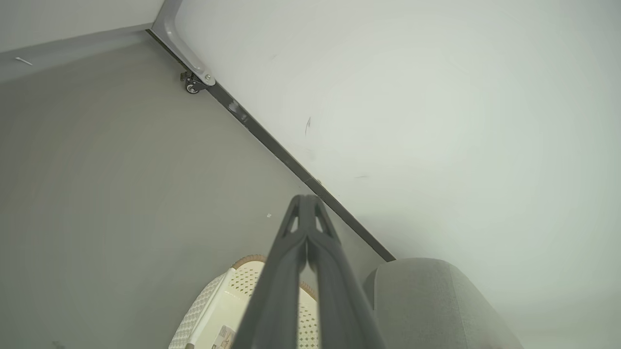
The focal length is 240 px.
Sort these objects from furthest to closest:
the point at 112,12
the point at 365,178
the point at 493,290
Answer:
the point at 493,290 > the point at 365,178 > the point at 112,12

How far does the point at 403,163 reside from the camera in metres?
0.738

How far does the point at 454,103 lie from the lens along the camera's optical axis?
0.600m

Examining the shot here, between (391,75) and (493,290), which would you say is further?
(493,290)

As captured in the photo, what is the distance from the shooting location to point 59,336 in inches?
11.82

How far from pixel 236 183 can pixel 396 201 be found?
0.544 meters

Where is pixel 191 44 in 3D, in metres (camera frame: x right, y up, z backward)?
(-0.335, 0.350, -0.657)

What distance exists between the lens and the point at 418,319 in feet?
1.824

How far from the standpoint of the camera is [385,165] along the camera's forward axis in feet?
2.482

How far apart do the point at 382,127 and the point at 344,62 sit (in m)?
0.212

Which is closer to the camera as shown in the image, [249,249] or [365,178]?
[249,249]

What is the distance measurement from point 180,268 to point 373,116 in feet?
1.943

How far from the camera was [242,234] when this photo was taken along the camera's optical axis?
58.6cm

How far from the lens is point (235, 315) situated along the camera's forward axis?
478mm

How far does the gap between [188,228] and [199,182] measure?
0.114 meters

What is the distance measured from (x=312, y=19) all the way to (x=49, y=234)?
2.139 feet

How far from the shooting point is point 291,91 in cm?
68.1

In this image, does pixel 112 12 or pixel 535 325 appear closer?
pixel 112 12

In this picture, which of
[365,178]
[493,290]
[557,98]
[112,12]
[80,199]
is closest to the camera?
[80,199]

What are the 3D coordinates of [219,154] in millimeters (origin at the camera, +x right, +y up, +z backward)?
(-249, 37, -649)

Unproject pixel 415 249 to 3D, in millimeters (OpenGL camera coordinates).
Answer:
(426, -333, -960)

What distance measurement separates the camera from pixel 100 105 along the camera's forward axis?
47.9 cm

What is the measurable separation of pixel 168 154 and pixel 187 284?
288 millimetres
